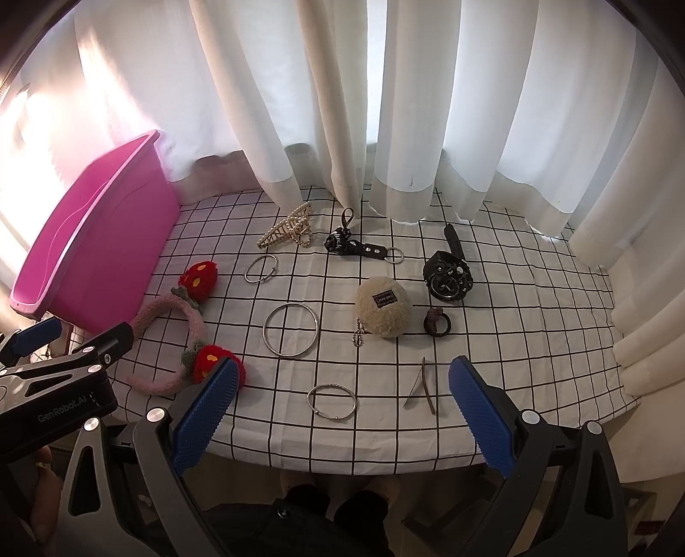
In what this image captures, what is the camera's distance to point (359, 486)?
0.782 m

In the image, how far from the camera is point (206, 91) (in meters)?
0.295

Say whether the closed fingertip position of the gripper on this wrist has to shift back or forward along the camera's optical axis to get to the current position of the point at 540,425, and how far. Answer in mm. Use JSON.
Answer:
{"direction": "back", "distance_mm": 72}

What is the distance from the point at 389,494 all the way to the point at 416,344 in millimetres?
742

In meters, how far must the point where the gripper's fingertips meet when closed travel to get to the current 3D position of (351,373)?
0.175

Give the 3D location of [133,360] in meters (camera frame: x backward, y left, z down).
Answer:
(-0.299, 0.323, 0.105)

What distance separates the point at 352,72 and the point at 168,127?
0.326 metres

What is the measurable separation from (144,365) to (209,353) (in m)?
0.142

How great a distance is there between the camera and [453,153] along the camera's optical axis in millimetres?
360

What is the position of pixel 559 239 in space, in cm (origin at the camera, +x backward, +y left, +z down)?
(-38.7, -42.8, -10.4)

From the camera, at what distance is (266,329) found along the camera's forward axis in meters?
0.324

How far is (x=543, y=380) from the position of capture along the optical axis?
0.879ft

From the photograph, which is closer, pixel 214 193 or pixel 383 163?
pixel 383 163

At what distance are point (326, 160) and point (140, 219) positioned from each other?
31.6 centimetres

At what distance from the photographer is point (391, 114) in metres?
0.256

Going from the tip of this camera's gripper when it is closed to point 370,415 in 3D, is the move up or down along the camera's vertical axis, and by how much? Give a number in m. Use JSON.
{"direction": "down", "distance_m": 0.100}

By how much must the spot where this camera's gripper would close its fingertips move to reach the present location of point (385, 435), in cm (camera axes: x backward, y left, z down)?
(-12.8, -4.4, 12.0)

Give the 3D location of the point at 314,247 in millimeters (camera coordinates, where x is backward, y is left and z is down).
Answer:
(-385, 43, -66)

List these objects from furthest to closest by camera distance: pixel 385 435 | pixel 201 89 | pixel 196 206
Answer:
1. pixel 196 206
2. pixel 201 89
3. pixel 385 435

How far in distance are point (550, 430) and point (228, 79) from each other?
1.282 feet

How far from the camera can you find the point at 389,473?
23.9 centimetres

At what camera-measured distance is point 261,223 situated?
41.6 centimetres

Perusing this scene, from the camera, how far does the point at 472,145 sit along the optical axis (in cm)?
30.9

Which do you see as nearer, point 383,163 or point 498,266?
point 383,163

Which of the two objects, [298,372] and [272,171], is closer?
[298,372]

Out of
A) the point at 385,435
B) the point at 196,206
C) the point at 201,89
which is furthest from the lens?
the point at 196,206

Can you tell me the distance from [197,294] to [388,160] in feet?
1.037
